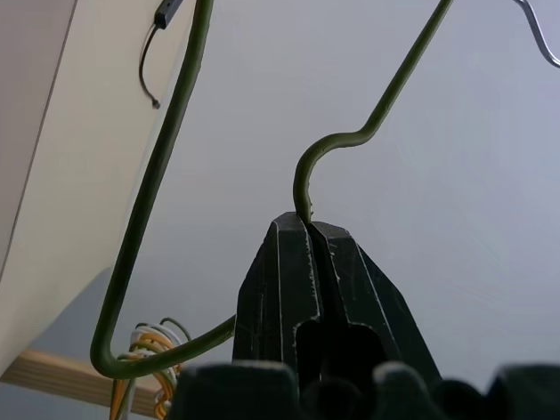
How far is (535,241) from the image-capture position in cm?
75.4

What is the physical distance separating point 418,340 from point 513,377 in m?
0.02

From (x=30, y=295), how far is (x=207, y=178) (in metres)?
0.34

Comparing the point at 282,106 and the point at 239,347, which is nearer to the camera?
the point at 239,347

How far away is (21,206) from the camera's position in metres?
0.32

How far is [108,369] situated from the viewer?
81mm

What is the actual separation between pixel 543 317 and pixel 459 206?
1.133ft

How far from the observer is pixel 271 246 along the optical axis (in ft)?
0.25

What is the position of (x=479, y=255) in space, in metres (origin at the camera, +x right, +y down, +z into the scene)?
(0.420, 0.096, 0.742)

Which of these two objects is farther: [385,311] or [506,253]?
[506,253]

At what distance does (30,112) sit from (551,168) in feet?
2.89

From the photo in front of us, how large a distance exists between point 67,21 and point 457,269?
0.77 meters

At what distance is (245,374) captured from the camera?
49 millimetres

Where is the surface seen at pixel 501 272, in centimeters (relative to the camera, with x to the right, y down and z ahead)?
(47.7, 13.5, 75.7)

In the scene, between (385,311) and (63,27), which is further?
(63,27)

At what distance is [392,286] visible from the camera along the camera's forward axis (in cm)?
6.8

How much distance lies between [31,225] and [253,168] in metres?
0.40

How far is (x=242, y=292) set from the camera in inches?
2.73

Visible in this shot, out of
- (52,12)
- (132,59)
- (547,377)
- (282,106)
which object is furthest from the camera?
(282,106)

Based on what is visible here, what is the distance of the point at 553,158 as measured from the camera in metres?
0.72

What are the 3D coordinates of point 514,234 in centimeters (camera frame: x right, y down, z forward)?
(49.5, 5.2, 74.4)

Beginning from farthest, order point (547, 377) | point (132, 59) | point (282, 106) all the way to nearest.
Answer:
1. point (282, 106)
2. point (132, 59)
3. point (547, 377)

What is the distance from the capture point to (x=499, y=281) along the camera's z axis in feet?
2.50
